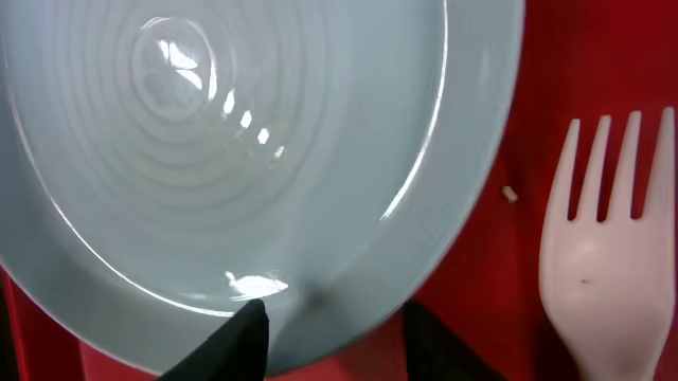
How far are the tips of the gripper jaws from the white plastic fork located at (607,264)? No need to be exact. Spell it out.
seven centimetres
